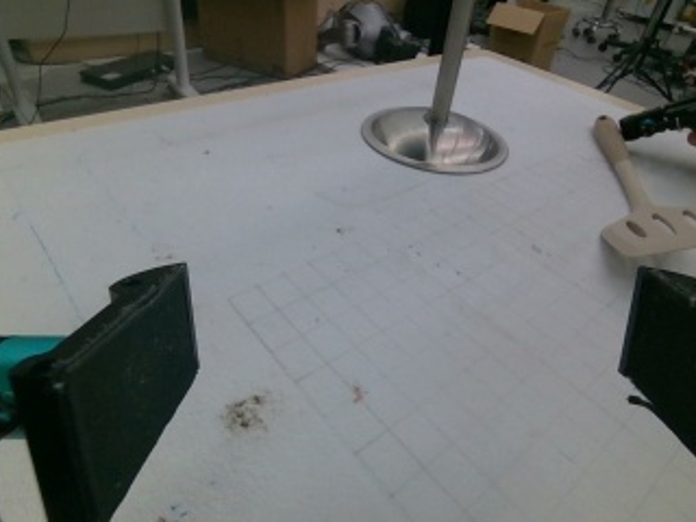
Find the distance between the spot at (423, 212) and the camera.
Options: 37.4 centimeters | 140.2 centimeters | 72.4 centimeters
37.4 centimeters
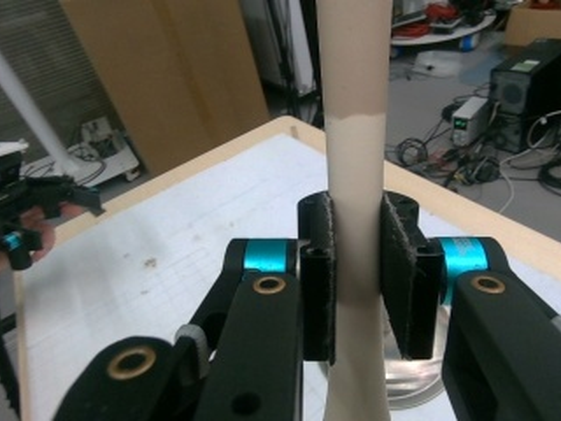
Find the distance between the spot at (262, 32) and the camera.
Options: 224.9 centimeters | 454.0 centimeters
224.9 centimeters
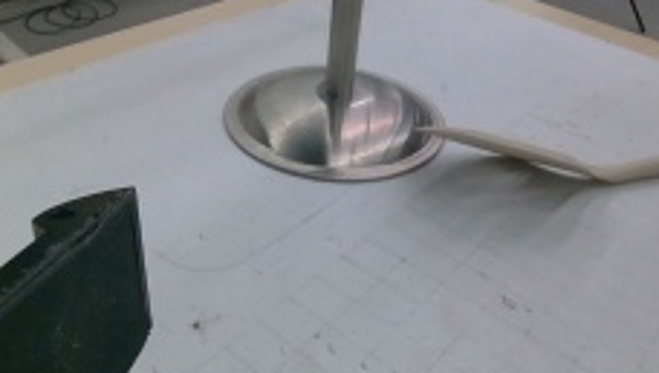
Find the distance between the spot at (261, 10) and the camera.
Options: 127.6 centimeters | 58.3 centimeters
58.3 centimeters
